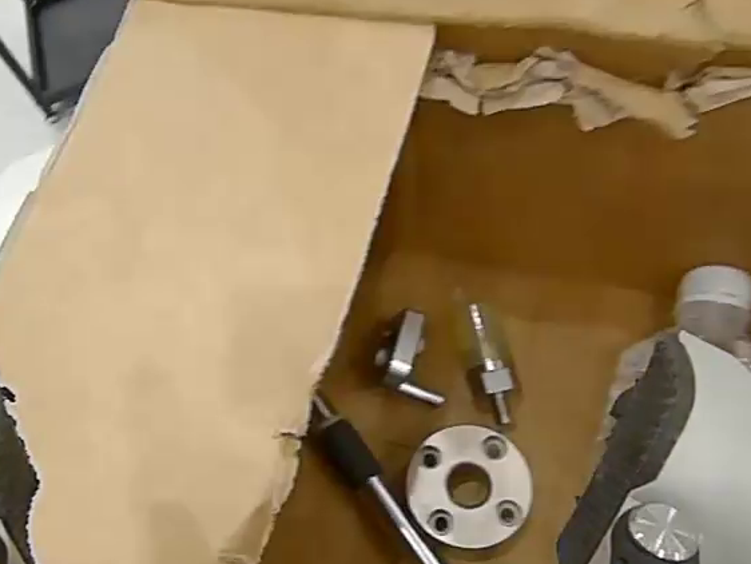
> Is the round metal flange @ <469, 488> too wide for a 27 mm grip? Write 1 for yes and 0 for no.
1
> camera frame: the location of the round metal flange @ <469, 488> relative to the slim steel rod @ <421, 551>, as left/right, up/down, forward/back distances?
Right 26 mm, up 24 mm, forward 17 mm
